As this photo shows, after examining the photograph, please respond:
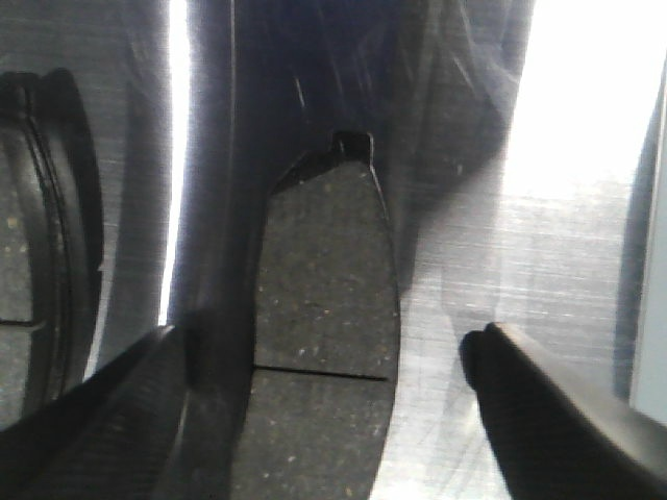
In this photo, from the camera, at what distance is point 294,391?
12.2 cm

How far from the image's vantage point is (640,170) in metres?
0.128

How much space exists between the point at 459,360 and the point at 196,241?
7.3 cm

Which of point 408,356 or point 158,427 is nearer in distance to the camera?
point 158,427

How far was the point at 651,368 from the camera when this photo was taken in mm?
131

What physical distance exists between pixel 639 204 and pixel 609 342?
0.115 feet

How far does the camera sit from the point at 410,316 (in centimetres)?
12.9

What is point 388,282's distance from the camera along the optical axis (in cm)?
12.2

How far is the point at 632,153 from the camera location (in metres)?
0.128

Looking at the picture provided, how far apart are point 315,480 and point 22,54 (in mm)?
126

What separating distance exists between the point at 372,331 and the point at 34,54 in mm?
108

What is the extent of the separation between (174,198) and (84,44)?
4.4 centimetres

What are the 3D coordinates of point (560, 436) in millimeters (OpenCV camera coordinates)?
(37, 33, 85)

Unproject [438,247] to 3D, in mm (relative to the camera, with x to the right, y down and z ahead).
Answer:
(26, 3, 128)

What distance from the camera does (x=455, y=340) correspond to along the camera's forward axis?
129 mm

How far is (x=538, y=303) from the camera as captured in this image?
0.421 feet

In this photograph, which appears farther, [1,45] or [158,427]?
[1,45]

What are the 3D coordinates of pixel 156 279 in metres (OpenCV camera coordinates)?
(-0.045, 0.011, 0.131)

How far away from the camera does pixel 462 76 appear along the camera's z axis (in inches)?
5.04

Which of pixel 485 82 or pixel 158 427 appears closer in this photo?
pixel 158 427
